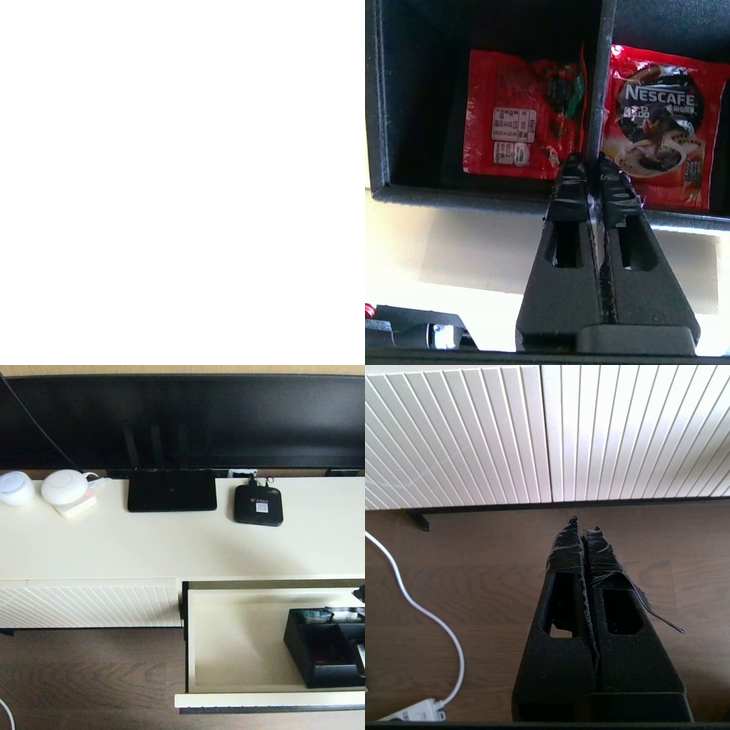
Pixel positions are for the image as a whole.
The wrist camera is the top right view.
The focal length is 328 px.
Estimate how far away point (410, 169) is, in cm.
13.9
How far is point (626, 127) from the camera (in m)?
0.160
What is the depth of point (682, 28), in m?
0.132
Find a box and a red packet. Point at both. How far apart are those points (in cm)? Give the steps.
Box: pixel (381, 102), depth ≈ 11.9 cm
Red packet: pixel (517, 116), depth ≈ 16.6 cm
Gap in the image plane ≈ 4.4 cm
Depth gap = 16.6 - 11.9 = 4.7 cm
Total distance = √(gap in the image plane² + depth gap²) = √(4.4² + 4.7²) = 6.4 cm
